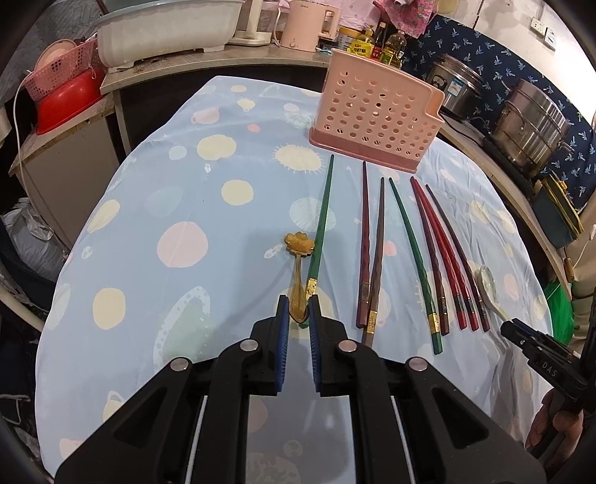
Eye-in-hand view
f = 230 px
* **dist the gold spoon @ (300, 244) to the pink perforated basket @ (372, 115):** 21 cm
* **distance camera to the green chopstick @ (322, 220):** 23 cm
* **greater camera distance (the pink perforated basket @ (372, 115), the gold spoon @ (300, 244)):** the pink perforated basket
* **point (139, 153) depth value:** 24 cm
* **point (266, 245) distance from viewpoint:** 20 cm
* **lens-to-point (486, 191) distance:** 38 cm
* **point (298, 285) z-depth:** 19 cm
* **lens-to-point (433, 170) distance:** 36 cm
